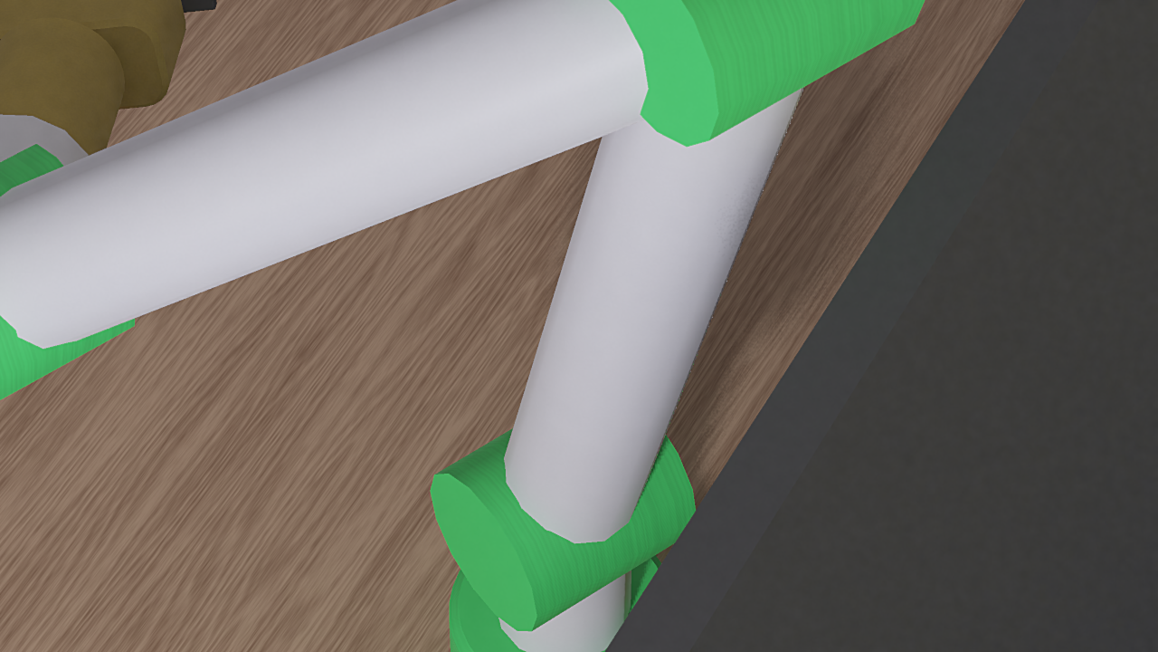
> depth of the surface at 491,613
Write numbers in words.
One hundred forty-two centimetres
> The surface at 801,119 is it farther from camera than the surface at 508,585?
Yes
> Say which is nearer to the lens: the surface at 794,127 or the surface at 544,356.
The surface at 544,356
> From where this photo was taken, how far away is the surface at 904,589? Write numbers in words.
One hundred twenty centimetres
